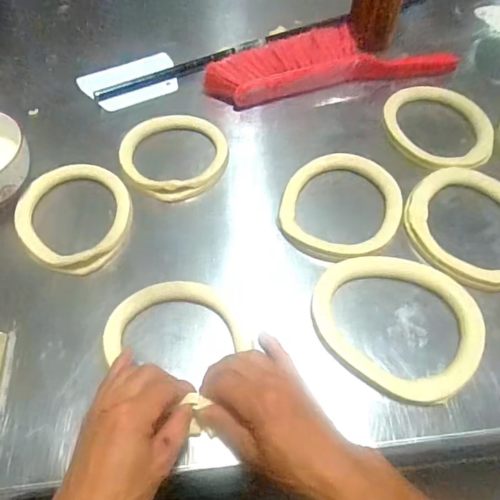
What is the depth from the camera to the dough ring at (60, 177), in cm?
56.1
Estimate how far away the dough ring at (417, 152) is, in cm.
66.2
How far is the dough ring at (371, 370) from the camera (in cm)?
48.8
